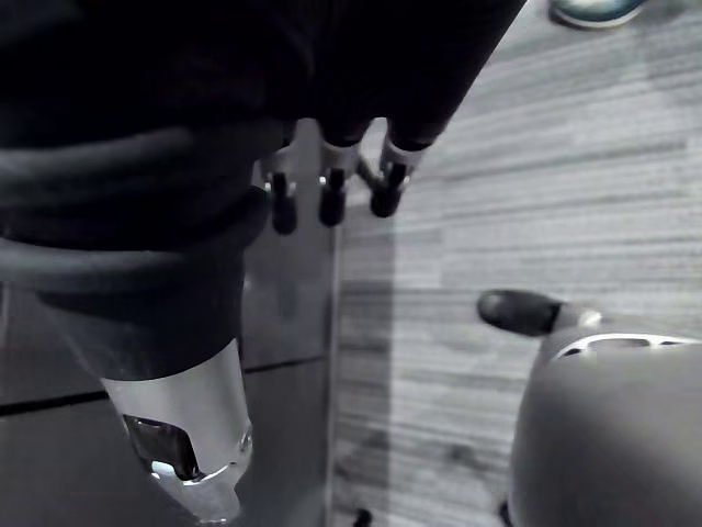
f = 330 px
For this photo, is the spot at pixel (520, 37) or the spot at pixel (48, 403) closer to the camera?
Options: the spot at pixel (520, 37) | the spot at pixel (48, 403)
the spot at pixel (48, 403)
For this photo, is the spot at pixel (364, 440) or the spot at pixel (562, 198) closer to the camera?
Options: the spot at pixel (364, 440) | the spot at pixel (562, 198)
the spot at pixel (562, 198)
For this photo, is the spot at pixel (640, 389) or the spot at pixel (576, 159) closer to the camera?
Options: the spot at pixel (576, 159) | the spot at pixel (640, 389)
the spot at pixel (640, 389)
Could you estimate how far the spot at pixel (683, 42) is from the camera?
Options: 34.9 inches | 9.4 inches | 18.1 inches
18.1 inches
Taking depth into account, what's the distance between the spot at pixel (364, 440) and the spot at pixel (576, 159)?
Options: 42.4 inches | 24.1 inches
24.1 inches
Estimate how far the spot at pixel (640, 389) lies from the spot at pixel (683, 42) in the physical scene.
Options: 24.9 inches | 8.3 inches | 14.4 inches
24.9 inches
How far is the spot at pixel (48, 403) away from the spot at pixel (520, 37)?
Options: 30.4 inches | 111.5 inches | 58.2 inches | 15.8 inches
30.4 inches
